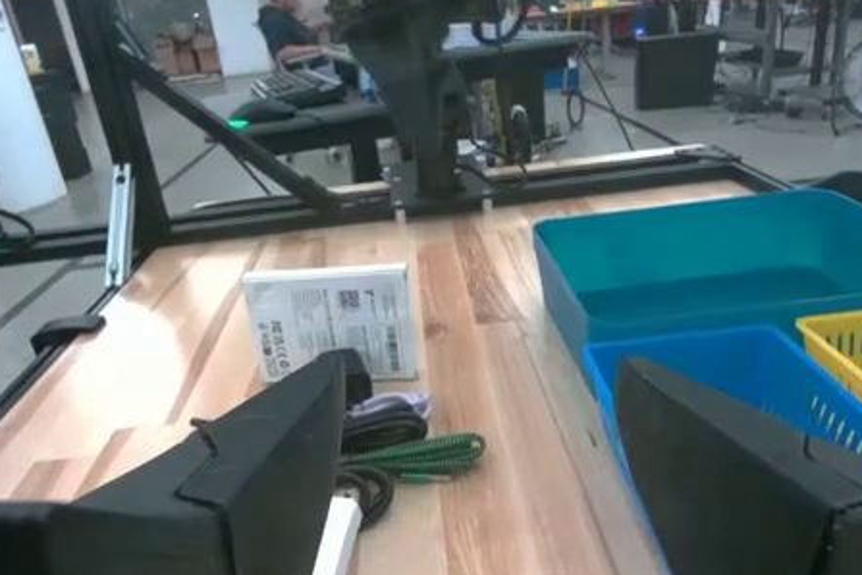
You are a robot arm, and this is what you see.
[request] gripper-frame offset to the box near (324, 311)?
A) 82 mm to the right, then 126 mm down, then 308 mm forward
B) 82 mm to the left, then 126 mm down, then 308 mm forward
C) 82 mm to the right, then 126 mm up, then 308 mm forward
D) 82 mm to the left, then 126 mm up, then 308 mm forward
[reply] B
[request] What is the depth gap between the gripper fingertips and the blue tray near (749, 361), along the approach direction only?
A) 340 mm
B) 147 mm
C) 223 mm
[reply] C
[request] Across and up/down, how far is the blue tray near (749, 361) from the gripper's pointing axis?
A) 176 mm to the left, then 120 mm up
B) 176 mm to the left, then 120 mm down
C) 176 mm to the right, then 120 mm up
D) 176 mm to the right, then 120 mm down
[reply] D
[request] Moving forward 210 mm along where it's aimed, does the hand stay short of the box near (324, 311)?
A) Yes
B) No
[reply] A
